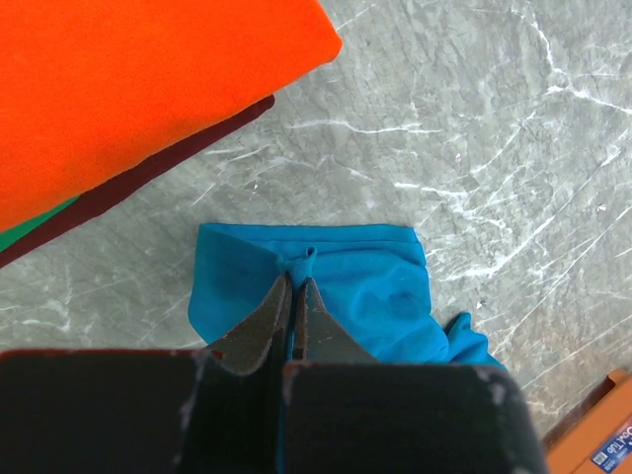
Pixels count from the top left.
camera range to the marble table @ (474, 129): 325 mm
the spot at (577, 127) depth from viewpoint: 383 mm
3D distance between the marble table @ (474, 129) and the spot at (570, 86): 119 mm
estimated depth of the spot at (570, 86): 356 mm
